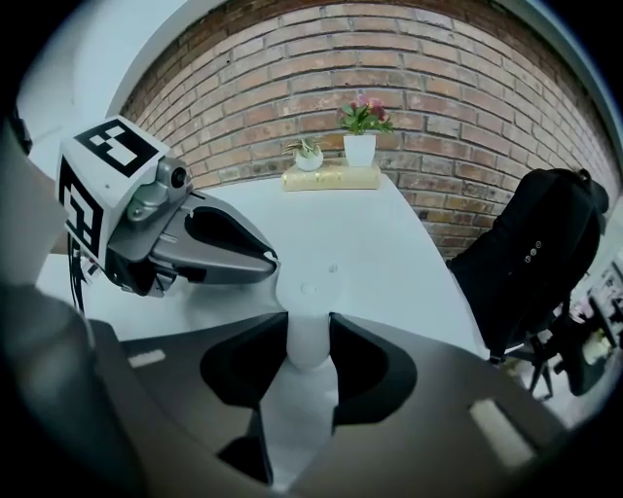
[request] i need the depth for the tape measure at 310,343
Report lengths in inches.
[reply] 3.7 inches
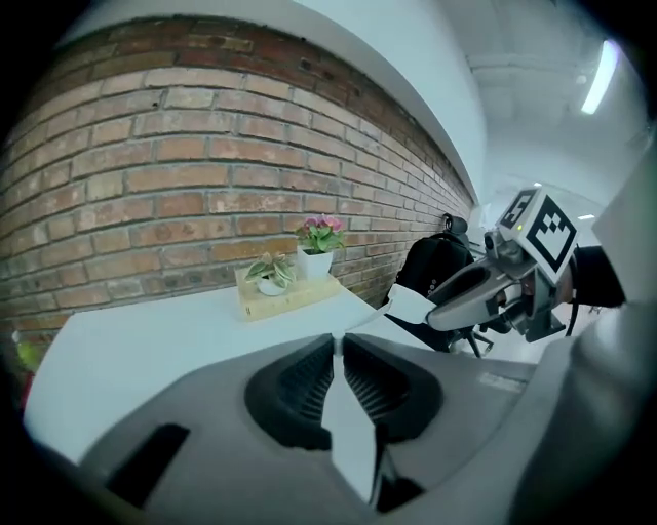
[request] i need the depth for the spot at pixel 282,138
Report lengths in inches.
[reply] 12.4 inches
